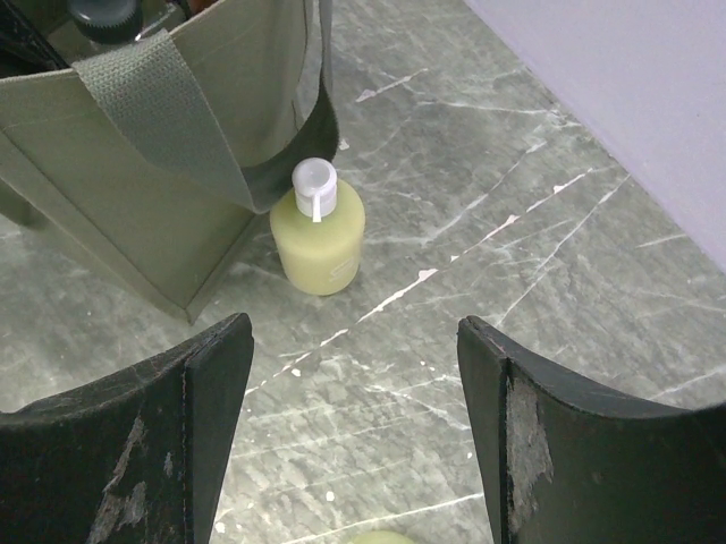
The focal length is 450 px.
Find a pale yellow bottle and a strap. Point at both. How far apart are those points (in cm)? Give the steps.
Pale yellow bottle: at (309, 240), depth ≈ 34.1 cm
Strap: at (144, 87), depth ≈ 19.0 cm
Offset in the image plane ≈ 7.6 cm
Depth offset = 34.1 - 19.0 = 15.1 cm
Distance = √(offset in the image plane² + depth offset²) = √(7.6² + 15.1²) = 16.9 cm
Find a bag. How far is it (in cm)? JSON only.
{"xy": [150, 152], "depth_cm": 21.4}
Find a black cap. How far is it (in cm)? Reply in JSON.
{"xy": [107, 22], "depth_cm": 23.5}
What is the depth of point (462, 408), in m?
0.423
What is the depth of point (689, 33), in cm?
40.6
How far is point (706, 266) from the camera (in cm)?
49.4
